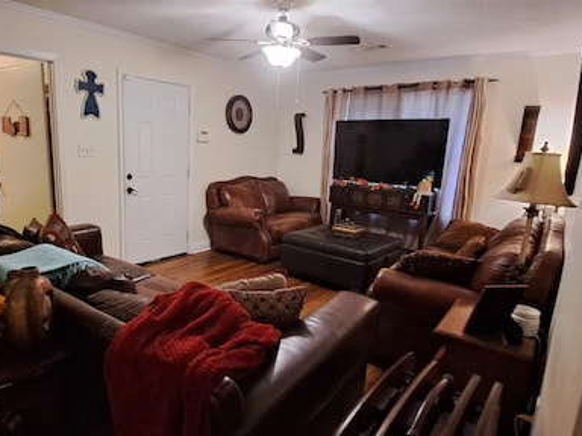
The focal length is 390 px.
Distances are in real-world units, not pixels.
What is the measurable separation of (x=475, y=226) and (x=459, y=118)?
1.37 meters

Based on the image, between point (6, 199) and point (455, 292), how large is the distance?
410cm

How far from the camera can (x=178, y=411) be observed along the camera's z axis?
0.98 m

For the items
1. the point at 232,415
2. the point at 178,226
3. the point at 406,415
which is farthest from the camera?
the point at 178,226

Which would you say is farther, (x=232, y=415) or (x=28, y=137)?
(x=28, y=137)

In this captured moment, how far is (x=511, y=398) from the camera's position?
1.73m

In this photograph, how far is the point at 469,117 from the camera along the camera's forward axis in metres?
4.50

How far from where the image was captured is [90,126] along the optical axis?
10.9 feet

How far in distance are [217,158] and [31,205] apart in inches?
84.2

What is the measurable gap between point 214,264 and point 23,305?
318 cm

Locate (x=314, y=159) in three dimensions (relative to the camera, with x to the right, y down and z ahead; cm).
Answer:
(29, -81, 550)

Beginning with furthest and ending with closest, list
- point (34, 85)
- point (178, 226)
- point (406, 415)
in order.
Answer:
point (178, 226)
point (34, 85)
point (406, 415)

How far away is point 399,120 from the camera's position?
4.71 meters

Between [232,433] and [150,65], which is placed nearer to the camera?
[232,433]

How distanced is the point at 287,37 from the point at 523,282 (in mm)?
2118

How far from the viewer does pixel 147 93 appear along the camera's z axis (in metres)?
3.77

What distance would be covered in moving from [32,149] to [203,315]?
3199 millimetres

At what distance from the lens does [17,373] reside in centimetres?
98

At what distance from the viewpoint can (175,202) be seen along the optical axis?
14.0 ft

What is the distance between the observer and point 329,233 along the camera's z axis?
4.01 m

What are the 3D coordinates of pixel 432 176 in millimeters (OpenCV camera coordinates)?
(1511, -458, 4540)

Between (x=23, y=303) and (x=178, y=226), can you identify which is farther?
(x=178, y=226)

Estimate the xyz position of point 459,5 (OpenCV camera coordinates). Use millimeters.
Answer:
(1141, -1478, 2894)
